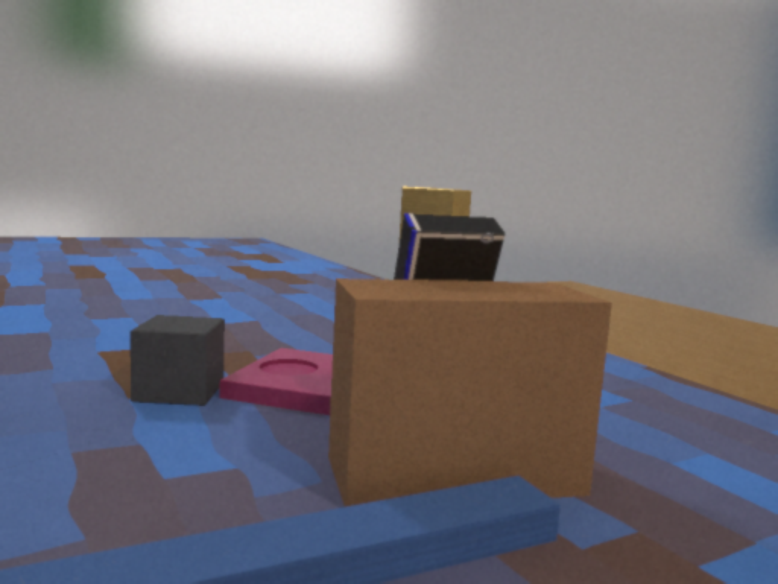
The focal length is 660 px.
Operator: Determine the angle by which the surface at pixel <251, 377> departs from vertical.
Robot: 89°
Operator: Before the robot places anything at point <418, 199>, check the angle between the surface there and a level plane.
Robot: 90°
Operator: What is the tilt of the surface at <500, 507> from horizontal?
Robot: 0°
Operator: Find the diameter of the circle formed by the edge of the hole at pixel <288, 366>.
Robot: 4cm
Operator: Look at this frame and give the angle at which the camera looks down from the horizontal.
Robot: 10°
